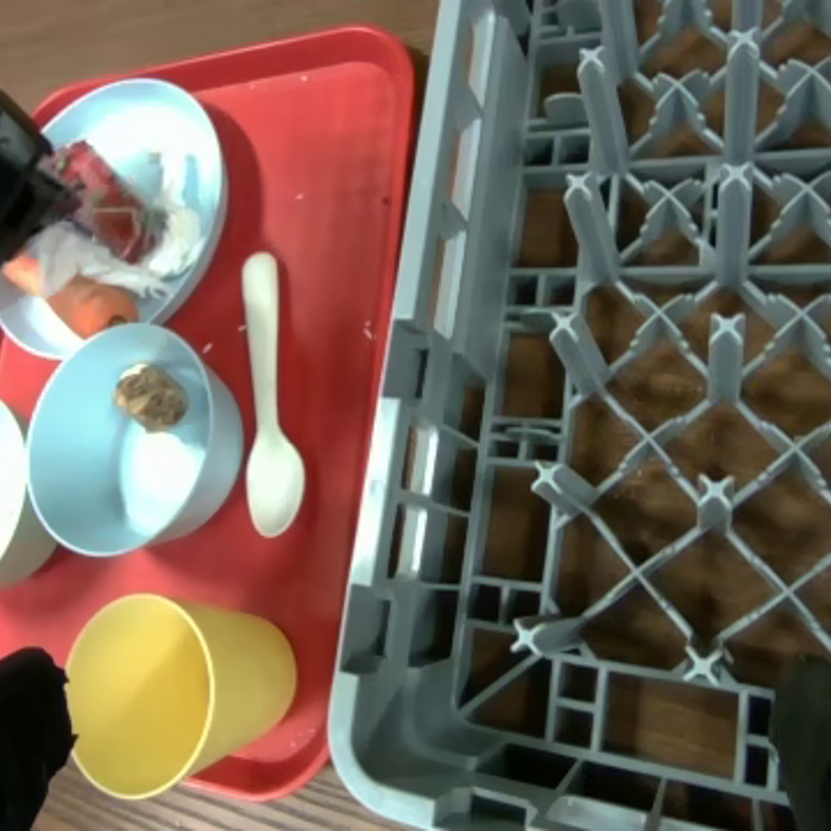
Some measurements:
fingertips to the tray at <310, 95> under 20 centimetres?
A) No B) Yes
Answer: A)
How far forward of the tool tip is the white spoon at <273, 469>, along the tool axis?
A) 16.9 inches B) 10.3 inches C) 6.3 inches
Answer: B)
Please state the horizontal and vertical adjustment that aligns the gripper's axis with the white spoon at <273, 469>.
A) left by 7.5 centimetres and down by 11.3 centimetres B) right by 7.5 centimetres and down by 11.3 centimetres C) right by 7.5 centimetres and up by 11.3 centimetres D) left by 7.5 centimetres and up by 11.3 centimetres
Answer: A)
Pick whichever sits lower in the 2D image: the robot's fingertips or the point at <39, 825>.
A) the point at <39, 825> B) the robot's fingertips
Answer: A)
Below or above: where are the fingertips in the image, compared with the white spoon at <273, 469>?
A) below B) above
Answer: A)
